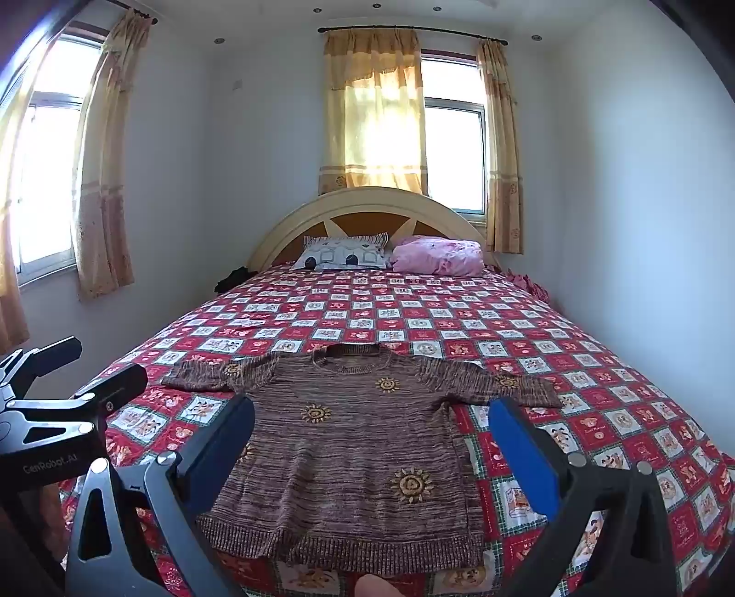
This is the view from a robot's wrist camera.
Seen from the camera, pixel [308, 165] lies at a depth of 1.84 m.
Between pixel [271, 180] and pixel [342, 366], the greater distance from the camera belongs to pixel [271, 180].
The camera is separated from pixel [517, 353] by 0.68 m.
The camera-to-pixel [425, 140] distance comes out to 1.70 m.
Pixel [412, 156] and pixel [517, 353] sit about 1.65 m from each other.
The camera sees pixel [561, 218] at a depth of 1.82 m.
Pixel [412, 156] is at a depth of 1.76 m.
